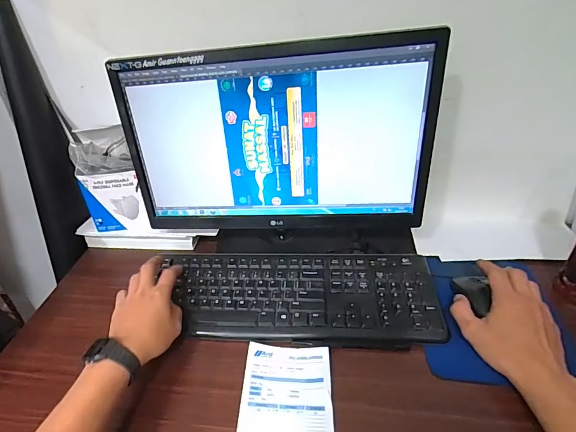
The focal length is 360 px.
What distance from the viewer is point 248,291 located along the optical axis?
21.34 inches

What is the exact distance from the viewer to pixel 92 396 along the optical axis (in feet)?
1.099

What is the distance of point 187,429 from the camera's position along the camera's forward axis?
40.0cm

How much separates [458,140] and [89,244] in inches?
28.40

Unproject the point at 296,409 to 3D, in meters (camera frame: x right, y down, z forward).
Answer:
(0.008, 0.223, 0.418)

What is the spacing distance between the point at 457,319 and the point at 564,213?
1.107ft

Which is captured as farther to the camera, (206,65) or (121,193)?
(121,193)

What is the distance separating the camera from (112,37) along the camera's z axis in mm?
559

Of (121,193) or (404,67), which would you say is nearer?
(404,67)

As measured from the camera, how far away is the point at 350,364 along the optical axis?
46.1 cm

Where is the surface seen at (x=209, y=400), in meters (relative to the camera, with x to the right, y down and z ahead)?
(-0.096, 0.222, 0.428)

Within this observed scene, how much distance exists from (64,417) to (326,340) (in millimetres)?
306

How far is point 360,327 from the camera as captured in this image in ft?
1.606

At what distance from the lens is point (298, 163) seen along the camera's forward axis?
1.744 ft

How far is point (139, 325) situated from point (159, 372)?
83mm

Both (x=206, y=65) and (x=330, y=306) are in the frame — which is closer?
(x=206, y=65)

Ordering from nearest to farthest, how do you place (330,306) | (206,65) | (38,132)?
(206,65) → (330,306) → (38,132)

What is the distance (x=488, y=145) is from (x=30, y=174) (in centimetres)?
80.3

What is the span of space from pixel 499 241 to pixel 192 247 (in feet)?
1.777

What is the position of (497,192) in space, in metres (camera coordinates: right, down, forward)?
(0.359, -0.040, 0.666)

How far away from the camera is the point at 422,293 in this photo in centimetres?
52.4

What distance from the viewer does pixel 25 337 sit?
0.495 meters

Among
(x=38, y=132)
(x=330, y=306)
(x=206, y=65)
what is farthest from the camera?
(x=38, y=132)
